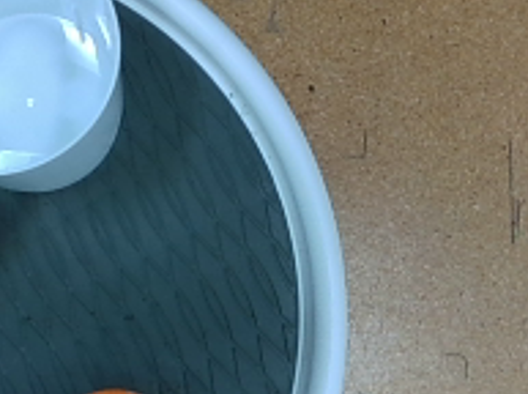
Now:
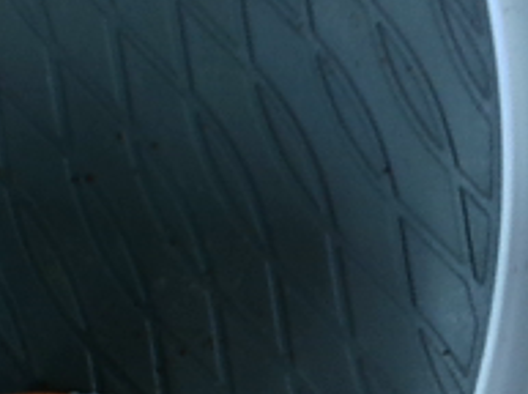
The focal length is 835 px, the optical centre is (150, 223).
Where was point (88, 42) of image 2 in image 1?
[132, 263]
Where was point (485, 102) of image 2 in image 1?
[292, 289]
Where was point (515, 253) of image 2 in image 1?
[304, 351]
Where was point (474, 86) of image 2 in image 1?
[288, 282]
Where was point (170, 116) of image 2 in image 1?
[164, 293]
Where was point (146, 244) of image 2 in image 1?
[154, 345]
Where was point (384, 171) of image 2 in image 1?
[251, 316]
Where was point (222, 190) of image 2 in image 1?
[185, 323]
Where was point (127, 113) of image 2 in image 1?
[147, 291]
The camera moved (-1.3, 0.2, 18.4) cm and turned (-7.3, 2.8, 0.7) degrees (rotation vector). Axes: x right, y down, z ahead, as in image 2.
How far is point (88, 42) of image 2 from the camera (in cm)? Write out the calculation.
Same point in image 1: (132, 263)
Lens distortion: small
Corrected for the turn = (132, 263) rotated by (7.3, -2.8, -0.7) degrees = (91, 157)
Shift in y = 157 - 42 = 115 px
Pixels from centre = 157 - 223 = -66 px
Depth = (focal length * move down - pixels from centre * move ahead) / shift = (835 * 0.2 - (-66) * 18.4) / 115 = (167 - (-1214.4)) / 115 = 1381.4 / 115 = 12.0 cm
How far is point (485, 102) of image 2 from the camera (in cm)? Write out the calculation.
Same point in image 1: (292, 289)
Lens distortion: small
Corrected for the turn = (292, 289) rotated by (7.3, -2.8, -0.7) degrees = (250, 181)
Shift in x = 250 - 485 = -235 px
Pixels from centre = 250 - 150 = 100 px
Depth = (focal length * move right - pixels from centre * move ahead) / shift = (835 * (-1.3) - 100 * 18.4) / (-235) = (-1085.5 - 1840) / (-235) = -2925.5 / (-235) = 12.4 cm
